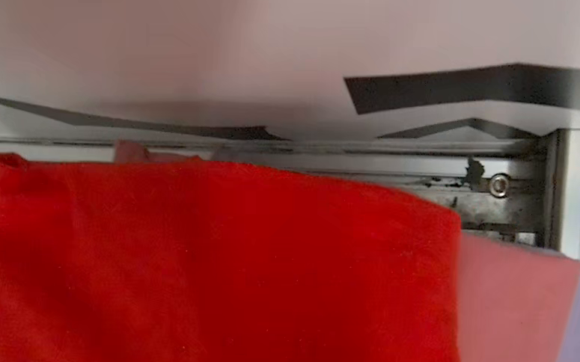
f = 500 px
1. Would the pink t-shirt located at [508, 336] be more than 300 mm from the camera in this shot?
nope
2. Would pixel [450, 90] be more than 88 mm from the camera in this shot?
yep
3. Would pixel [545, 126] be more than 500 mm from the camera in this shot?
nope
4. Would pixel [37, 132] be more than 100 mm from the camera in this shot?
yep
